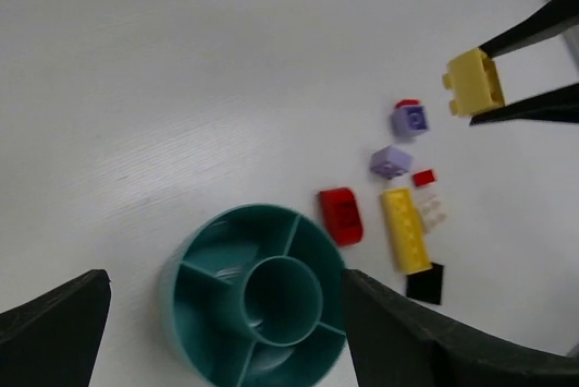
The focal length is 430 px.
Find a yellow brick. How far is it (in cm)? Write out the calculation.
Location: (470, 77)
Edge pixels: (463, 53), (480, 112)
Apparent span = √((480 - 463)² + (112 - 53)²) = 61 px
Actual span ≈ 3.4 cm
Depth = focal length · actual span / apparent span = 430 · 3.4 / 61 = 24.0 cm
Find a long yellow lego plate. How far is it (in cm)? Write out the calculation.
Location: (401, 214)
Edge pixels: (394, 190), (416, 272)
Apparent span = √((416 - 394)² + (272 - 190)²) = 85 px
Actual span ≈ 9.5 cm
Depth = focal length · actual span / apparent span = 430 · 9.5 / 85 = 48.1 cm
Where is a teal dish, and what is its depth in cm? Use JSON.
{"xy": [282, 324], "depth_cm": 34.3}
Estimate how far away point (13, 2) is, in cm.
38.2
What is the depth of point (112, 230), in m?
0.380
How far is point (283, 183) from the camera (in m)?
0.444
